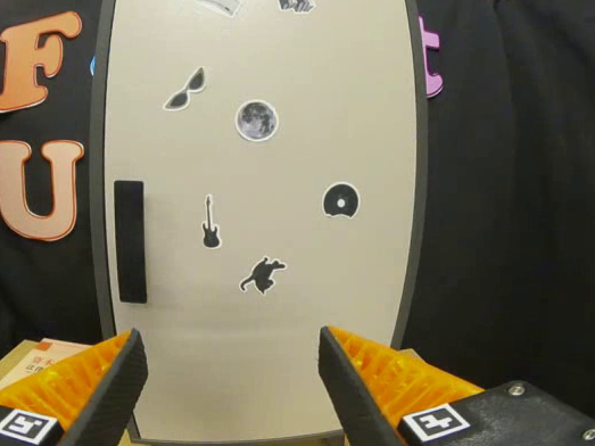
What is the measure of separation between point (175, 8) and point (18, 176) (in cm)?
78.6

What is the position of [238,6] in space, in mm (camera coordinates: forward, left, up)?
(357, 58, 284)

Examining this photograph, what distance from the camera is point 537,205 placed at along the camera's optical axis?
0.950 meters

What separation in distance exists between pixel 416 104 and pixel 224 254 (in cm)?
31.3

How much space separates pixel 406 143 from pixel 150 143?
0.983ft

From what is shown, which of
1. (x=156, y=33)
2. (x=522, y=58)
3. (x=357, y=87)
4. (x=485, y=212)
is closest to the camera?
(x=156, y=33)

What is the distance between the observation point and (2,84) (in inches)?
29.12

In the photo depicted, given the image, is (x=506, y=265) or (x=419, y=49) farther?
(x=506, y=265)

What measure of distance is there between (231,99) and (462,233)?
99.5 cm

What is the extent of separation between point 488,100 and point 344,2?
2.839 feet

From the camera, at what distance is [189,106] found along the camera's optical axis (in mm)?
368

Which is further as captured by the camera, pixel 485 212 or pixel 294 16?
pixel 485 212

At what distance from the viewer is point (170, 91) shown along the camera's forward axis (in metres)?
0.359

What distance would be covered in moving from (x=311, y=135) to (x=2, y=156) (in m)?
0.905

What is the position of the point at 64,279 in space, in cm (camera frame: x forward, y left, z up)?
(87.6, 62.9, -19.9)

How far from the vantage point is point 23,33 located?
2.373 ft

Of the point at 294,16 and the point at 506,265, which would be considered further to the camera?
the point at 506,265

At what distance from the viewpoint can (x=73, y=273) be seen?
87.7cm

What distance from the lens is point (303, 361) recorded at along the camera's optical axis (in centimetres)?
45.6

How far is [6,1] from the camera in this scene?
679 millimetres

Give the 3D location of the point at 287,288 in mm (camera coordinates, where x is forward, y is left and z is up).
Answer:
(430, 10, -88)

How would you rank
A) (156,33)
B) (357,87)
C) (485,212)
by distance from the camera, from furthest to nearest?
(485,212) → (357,87) → (156,33)

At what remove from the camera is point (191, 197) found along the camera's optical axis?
0.387 m
